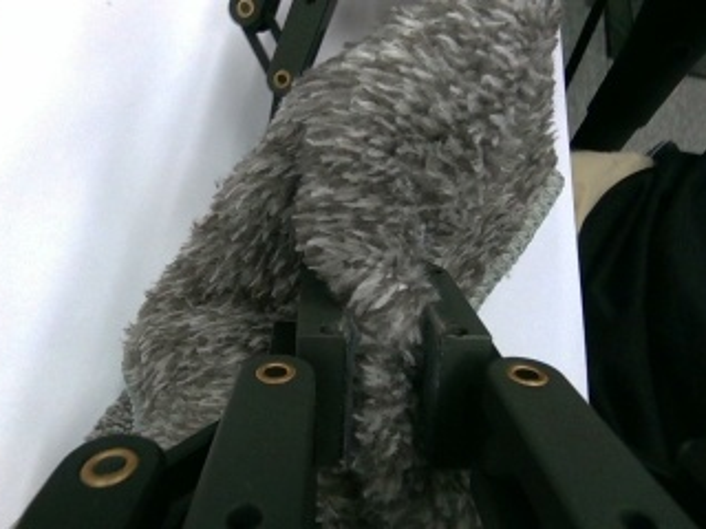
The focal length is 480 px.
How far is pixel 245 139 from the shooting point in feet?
0.68

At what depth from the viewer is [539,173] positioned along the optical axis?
0.371 feet

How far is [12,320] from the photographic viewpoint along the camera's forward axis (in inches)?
6.58

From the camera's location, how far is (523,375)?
3.02 inches

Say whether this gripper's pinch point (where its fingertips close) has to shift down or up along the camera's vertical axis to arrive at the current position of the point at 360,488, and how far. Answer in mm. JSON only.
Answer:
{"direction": "down", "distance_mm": 34}

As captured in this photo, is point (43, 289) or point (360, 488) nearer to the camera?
point (360, 488)

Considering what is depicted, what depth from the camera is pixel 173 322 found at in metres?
0.10

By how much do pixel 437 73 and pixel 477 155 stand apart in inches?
0.67

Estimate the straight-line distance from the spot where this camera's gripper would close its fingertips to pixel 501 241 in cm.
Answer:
3.7

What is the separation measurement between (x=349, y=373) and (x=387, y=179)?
0.118 ft

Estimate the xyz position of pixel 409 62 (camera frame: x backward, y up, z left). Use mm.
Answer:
(-89, 38, -10)

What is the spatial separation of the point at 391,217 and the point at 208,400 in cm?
5.1

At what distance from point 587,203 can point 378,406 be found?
1.044 ft

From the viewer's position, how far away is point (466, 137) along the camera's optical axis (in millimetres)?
92

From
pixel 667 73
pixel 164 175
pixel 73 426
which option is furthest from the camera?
pixel 667 73

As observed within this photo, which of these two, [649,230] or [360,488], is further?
[649,230]

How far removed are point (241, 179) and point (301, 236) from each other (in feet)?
0.07

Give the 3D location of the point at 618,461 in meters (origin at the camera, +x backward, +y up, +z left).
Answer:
(-0.056, -0.023, -0.031)

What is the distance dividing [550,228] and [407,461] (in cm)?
15.7

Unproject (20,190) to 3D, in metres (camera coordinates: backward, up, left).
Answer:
(-0.183, 0.029, 0.133)

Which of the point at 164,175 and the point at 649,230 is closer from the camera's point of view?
the point at 164,175

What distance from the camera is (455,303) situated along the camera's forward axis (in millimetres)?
90

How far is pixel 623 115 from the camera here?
1.550 feet

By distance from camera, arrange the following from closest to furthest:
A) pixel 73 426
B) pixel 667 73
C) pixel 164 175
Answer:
pixel 73 426
pixel 164 175
pixel 667 73

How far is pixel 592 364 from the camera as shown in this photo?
0.29 metres

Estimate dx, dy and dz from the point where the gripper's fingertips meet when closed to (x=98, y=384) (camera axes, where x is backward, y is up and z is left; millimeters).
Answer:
(-51, -35, 94)

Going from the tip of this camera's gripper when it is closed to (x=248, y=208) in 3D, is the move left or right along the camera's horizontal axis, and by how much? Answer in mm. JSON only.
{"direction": "left", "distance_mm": 26}
